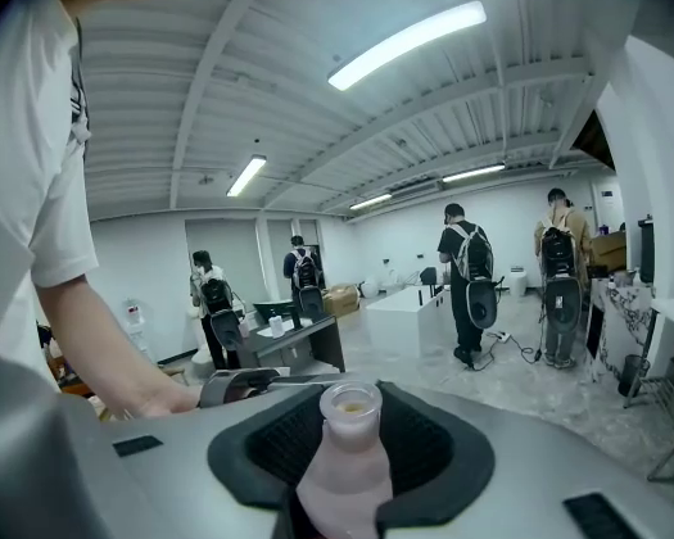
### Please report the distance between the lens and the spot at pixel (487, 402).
1043 mm

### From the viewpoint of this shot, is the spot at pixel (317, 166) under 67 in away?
no

